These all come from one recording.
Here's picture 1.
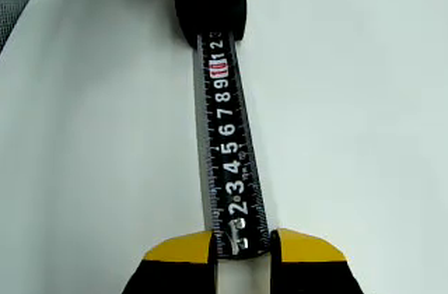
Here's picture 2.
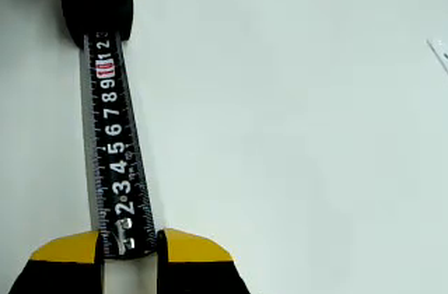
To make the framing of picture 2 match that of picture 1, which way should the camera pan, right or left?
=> left
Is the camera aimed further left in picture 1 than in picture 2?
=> yes
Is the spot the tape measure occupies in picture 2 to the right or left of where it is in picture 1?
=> left
